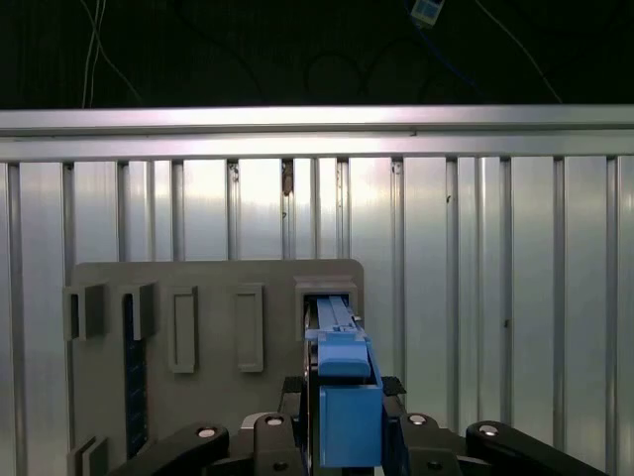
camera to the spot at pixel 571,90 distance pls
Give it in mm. 1113
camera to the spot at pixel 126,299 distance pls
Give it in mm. 254
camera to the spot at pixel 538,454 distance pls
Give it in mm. 98
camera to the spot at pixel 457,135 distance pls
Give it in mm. 287
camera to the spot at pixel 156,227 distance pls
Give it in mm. 286
